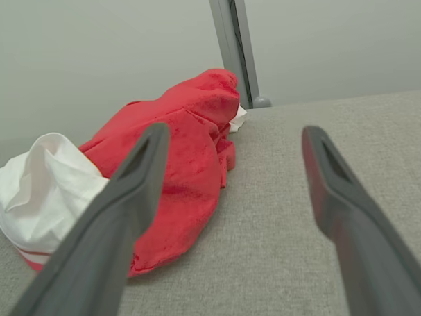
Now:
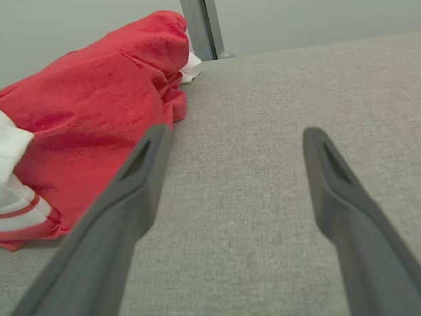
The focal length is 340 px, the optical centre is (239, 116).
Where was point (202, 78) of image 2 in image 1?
[247, 128]
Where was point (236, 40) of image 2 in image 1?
[271, 86]
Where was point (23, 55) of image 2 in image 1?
[73, 95]
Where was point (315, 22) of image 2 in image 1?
[348, 71]
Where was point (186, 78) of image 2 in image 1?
[233, 128]
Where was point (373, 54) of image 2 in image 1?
[409, 110]
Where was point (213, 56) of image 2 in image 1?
[249, 100]
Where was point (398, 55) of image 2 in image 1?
out of view
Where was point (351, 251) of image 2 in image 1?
on the gripper
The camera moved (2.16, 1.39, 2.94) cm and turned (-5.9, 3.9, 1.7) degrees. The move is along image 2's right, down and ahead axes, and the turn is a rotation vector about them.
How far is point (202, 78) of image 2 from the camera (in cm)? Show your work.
Match in image 1: (247, 128)
Lens distortion: small
Without the rotation = (247, 128) rotated by (5.9, -3.9, -1.7) degrees = (224, 93)
Parallax in x = 224 - 202 = 22 px
Pixels from centre = 224 - 239 = -15 px
Depth = (focal length * move right - pixels from centre * move ahead) / parallax = (340 * 2.16 - (-15) * 2.94) / 22 = (734.4 - (-44.1)) / 22 = 778.5 / 22 = 35.4 cm
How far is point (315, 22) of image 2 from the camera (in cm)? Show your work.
Match in image 1: (348, 71)
Lens distortion: small
Without the rotation = (348, 71) rotated by (5.9, -3.9, -1.7) degrees = (323, 33)
Parallax in y = 33 - 22 = 11 px
Pixels from centre = 33 - 116 = -83 px
Depth = (focal length * move down - pixels from centre * move ahead) / parallax = (340 * 1.39 - (-83) * 2.94) / 11 = (472.6 - (-244.02)) / 11 = 716.62 / 11 = 65.1 cm
